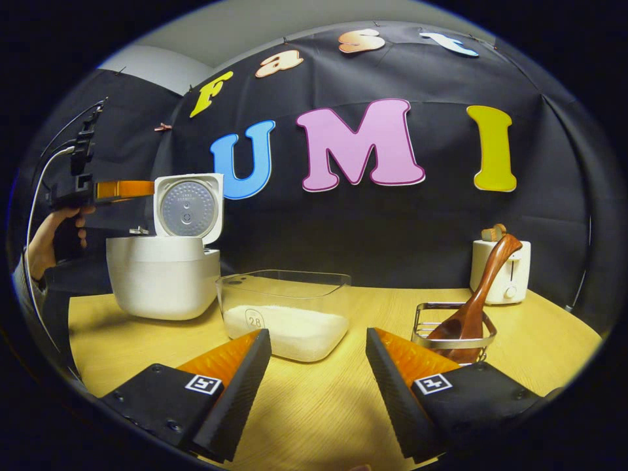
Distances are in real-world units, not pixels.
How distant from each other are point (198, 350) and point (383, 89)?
868 mm

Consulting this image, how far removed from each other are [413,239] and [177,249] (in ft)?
1.94

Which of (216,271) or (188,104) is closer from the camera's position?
(216,271)

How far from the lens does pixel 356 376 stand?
203 millimetres

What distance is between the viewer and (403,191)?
0.54m

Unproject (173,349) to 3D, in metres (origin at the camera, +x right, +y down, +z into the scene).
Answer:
(-0.237, 0.213, 0.240)

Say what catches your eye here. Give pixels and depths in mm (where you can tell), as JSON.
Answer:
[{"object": "table", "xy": [319, 405]}, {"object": "rice cooker", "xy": [163, 275], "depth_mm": 315}, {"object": "chopstick holder", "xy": [453, 344], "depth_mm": 116}]

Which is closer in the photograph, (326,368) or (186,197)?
(326,368)

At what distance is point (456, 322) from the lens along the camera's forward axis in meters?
0.15

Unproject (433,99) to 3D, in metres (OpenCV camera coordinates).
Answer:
(0.357, -0.471, 0.424)

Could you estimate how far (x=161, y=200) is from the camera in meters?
0.51

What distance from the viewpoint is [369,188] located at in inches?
22.35

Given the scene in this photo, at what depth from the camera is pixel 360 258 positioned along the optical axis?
633 mm

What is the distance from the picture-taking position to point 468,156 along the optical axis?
432 millimetres

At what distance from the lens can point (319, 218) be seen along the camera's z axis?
0.65m

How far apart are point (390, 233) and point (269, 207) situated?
0.40 m

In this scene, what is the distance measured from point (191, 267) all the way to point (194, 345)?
17.0cm

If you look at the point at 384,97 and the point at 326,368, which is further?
the point at 384,97
